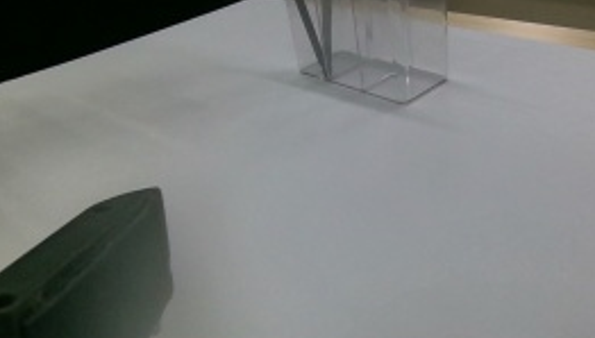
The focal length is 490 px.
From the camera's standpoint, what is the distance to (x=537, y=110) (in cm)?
32.2

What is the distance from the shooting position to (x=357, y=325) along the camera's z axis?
204mm

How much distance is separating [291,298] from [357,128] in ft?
0.507

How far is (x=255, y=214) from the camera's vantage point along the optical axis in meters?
0.284

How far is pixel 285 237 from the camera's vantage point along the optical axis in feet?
0.861

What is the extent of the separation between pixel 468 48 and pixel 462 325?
30.8cm

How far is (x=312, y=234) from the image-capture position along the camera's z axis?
259mm

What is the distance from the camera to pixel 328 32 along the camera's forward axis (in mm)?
388

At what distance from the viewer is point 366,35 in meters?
0.354

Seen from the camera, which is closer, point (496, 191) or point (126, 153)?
point (496, 191)

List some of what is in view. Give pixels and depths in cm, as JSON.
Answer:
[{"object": "holder", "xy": [371, 12], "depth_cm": 34.0}]

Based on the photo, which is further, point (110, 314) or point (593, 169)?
point (593, 169)

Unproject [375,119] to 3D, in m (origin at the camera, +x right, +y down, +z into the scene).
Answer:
(0.057, -0.036, 0.352)

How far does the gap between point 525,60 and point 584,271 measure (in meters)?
0.242

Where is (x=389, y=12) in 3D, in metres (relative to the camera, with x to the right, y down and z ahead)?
(0.062, -0.105, 0.327)

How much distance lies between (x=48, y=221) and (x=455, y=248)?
24.1 cm

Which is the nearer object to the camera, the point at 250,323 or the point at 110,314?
the point at 110,314

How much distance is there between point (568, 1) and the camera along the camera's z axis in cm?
132.5
